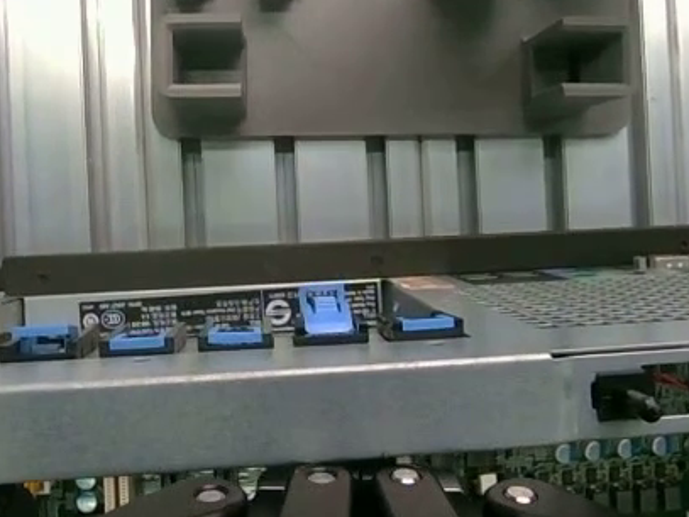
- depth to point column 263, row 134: 0.279 m.
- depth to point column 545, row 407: 0.125 m.
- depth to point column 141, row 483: 0.264 m.
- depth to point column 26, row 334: 0.137 m.
